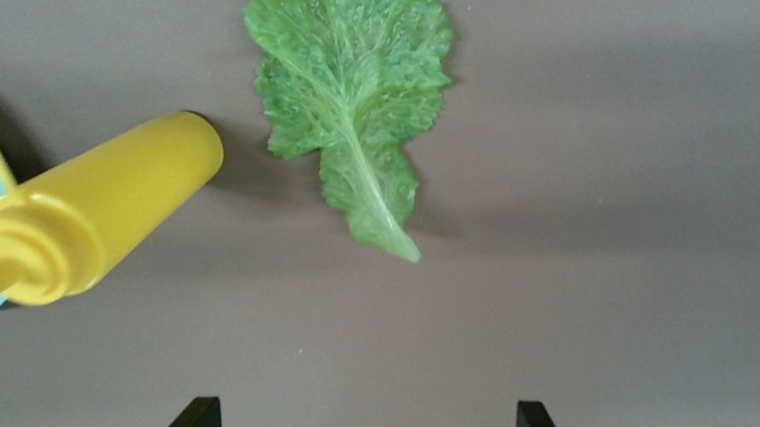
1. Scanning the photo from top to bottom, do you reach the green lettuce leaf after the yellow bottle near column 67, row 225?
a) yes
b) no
b
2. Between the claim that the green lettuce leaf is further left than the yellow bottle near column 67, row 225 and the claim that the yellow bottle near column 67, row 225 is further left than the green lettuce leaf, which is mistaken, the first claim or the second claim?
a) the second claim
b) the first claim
b
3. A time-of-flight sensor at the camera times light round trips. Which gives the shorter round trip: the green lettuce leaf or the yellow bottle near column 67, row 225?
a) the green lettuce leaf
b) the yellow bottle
b
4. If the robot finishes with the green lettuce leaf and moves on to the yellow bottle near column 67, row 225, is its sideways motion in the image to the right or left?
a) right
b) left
b
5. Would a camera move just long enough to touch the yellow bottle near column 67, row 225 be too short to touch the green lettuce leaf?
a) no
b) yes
b
